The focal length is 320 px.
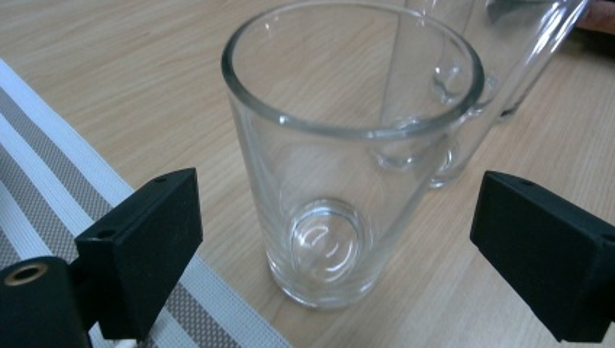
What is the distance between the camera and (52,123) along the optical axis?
0.711ft

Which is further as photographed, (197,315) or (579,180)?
(579,180)

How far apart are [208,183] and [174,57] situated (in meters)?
0.147

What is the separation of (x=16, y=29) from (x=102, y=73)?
12.6 centimetres

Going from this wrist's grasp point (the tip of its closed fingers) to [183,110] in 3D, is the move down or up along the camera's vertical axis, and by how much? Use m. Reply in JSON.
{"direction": "up", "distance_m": 0.052}

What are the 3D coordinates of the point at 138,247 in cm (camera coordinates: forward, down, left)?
(6.6, 1.6, 3.5)

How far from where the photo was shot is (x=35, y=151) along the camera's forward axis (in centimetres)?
20.0

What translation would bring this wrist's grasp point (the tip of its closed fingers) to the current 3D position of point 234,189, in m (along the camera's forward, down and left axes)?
(0.072, 0.003, 0.053)

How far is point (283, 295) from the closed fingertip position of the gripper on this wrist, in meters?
0.065

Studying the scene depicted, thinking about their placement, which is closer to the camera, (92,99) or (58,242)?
(58,242)

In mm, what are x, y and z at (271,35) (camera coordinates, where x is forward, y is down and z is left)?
(96, -42, 10)

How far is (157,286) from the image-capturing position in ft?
0.240

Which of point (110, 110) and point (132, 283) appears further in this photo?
point (110, 110)

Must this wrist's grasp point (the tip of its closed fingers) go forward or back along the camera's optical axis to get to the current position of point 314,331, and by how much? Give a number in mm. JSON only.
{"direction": "forward", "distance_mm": 25}

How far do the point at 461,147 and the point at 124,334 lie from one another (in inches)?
6.63

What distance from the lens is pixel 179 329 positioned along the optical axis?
13.7cm

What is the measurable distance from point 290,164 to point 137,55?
26.8 centimetres

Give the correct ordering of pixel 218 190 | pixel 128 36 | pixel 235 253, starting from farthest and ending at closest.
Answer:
pixel 128 36, pixel 218 190, pixel 235 253

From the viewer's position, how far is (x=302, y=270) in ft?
0.383

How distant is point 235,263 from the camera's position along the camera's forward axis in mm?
157

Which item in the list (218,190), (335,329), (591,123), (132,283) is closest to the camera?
(132,283)

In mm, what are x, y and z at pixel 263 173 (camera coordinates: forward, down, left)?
(80, 0, 11)

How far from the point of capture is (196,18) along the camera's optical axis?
0.317 metres

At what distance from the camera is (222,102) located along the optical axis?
235mm

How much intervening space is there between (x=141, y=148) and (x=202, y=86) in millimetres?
72

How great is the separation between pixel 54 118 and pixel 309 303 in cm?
22.0

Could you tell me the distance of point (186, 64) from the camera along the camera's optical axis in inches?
10.42
